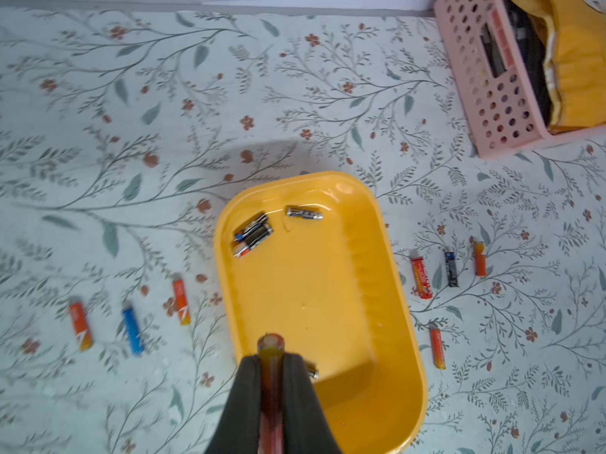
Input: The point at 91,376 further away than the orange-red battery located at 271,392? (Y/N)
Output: Y
